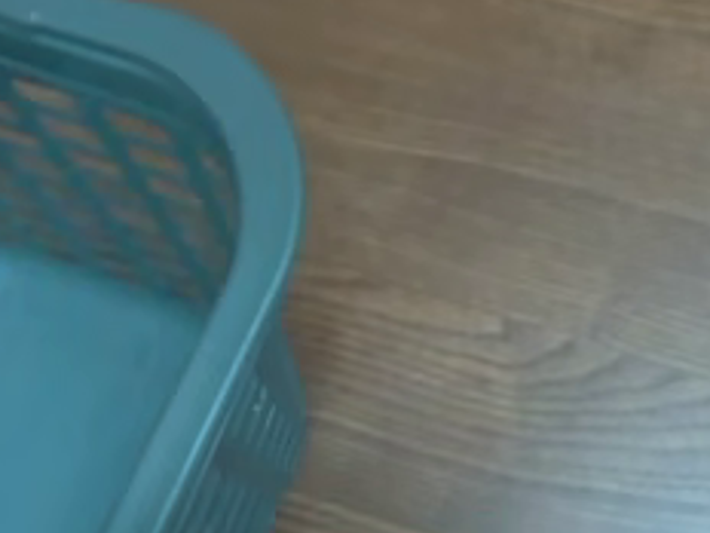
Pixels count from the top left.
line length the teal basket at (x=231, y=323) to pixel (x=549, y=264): 32.0 centimetres.
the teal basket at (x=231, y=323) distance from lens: 27.3 centimetres.
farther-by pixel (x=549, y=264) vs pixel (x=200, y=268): 8.2 centimetres.
